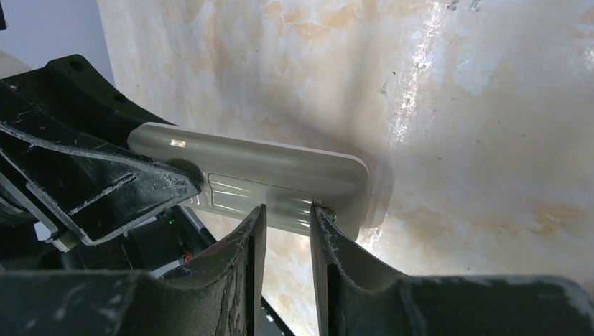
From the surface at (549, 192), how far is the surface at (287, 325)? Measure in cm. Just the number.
23.9
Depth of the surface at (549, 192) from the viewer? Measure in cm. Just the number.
9.8
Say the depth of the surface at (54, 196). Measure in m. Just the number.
0.169
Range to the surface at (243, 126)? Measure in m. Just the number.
0.233
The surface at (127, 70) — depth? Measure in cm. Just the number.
43.9
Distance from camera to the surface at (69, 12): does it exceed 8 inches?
Yes
